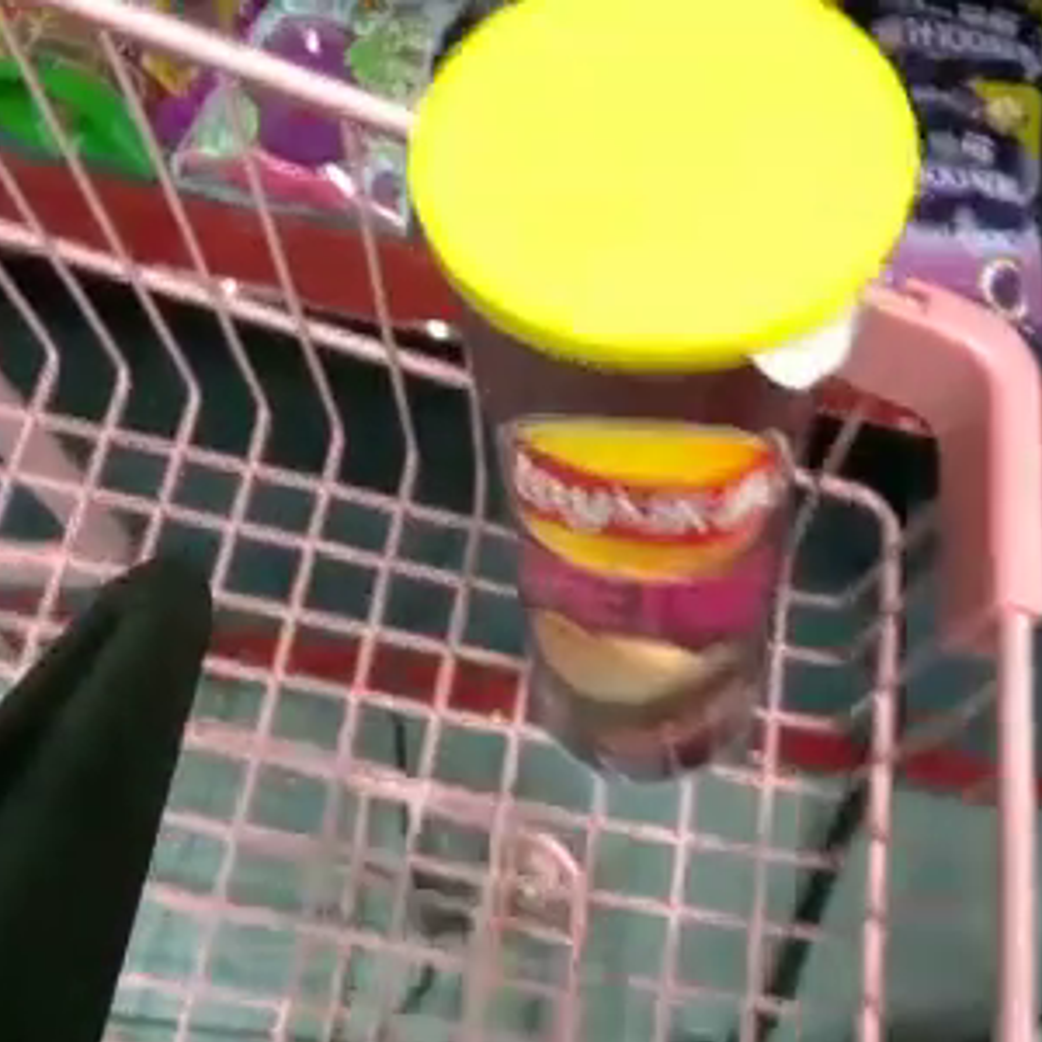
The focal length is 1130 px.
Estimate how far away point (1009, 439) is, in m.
0.26
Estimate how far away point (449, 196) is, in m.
0.16
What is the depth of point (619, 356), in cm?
15.0
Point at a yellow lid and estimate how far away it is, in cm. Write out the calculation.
Location: (661, 140)
Edge pixels: (411, 185), (915, 185)
Apparent size = 915 - 411 = 504 px
True size ≈ 7.0 cm
Distance from the camera = focal length × true size / apparent size = 1130 × 7.0 / 504 = 15.7 cm
